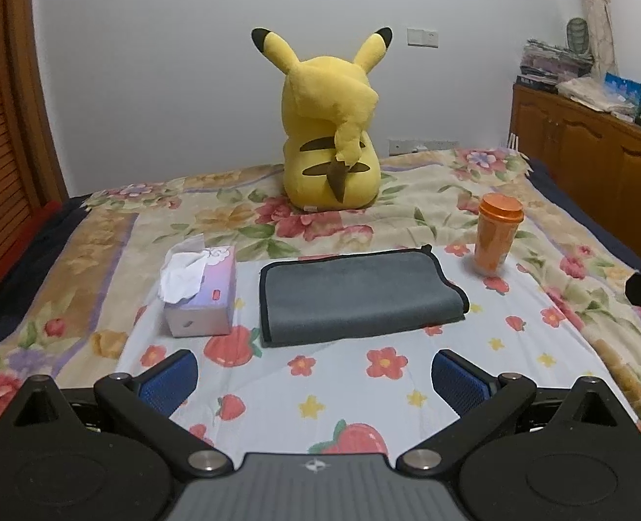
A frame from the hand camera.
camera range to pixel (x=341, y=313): 49.6 centimetres
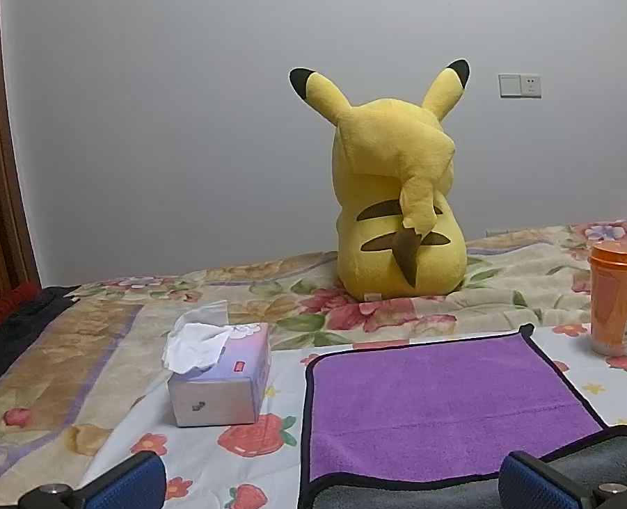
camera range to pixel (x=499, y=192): 186.7 centimetres
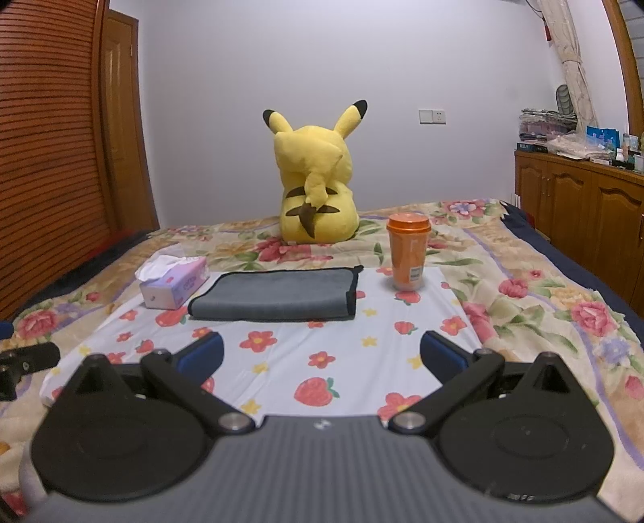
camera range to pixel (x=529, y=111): 131.8 centimetres
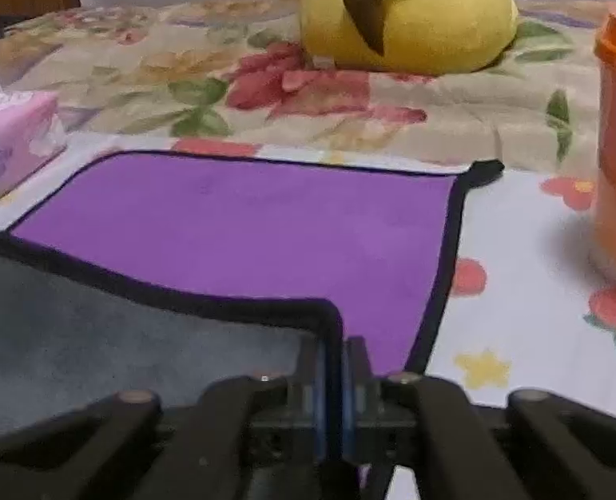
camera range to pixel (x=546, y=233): 32.1 centimetres
